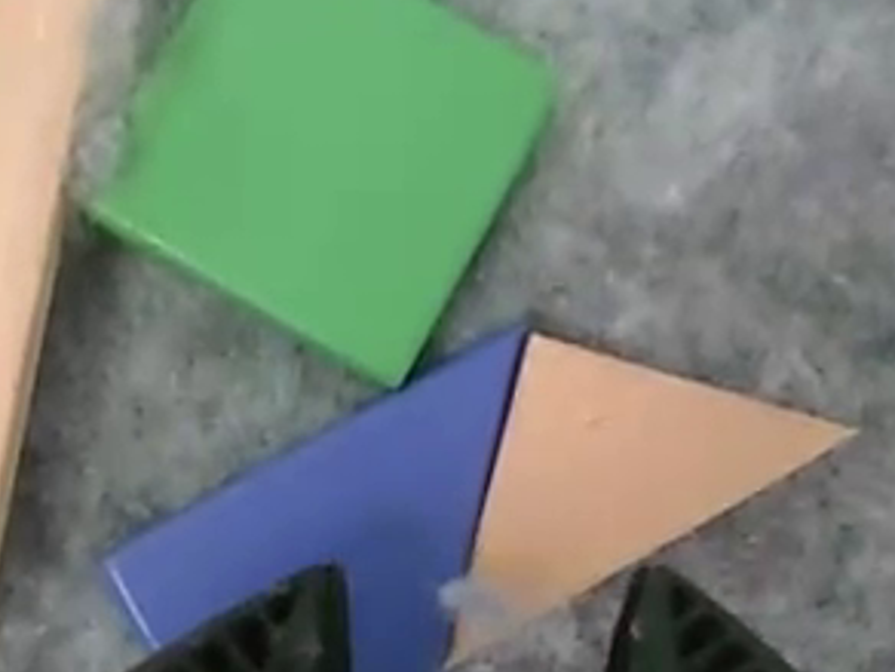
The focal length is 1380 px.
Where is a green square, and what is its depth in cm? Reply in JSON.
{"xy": [332, 130], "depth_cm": 13.7}
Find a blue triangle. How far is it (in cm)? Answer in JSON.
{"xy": [378, 498], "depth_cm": 13.5}
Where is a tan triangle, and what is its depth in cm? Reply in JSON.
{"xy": [623, 455], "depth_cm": 13.9}
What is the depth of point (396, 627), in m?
0.14
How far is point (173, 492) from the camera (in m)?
0.14
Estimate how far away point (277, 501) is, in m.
0.13
